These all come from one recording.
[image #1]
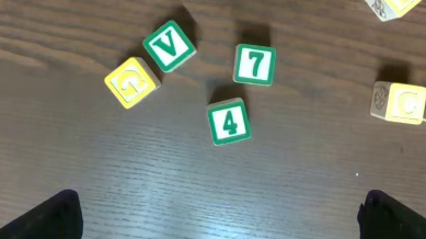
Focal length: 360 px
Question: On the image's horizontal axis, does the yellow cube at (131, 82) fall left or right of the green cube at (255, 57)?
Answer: Left.

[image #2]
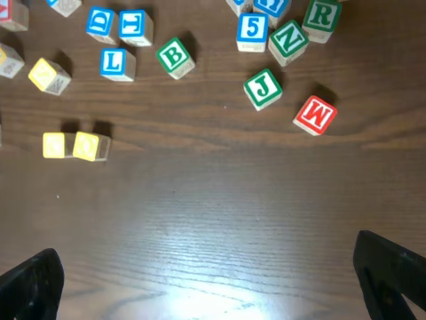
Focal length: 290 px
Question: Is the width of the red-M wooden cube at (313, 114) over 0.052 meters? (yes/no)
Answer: No.

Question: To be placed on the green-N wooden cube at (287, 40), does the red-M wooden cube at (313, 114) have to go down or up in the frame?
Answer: Up.

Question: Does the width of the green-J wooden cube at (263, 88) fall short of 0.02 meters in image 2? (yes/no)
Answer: No.

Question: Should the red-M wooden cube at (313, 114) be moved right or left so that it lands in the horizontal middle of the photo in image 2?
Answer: Left.

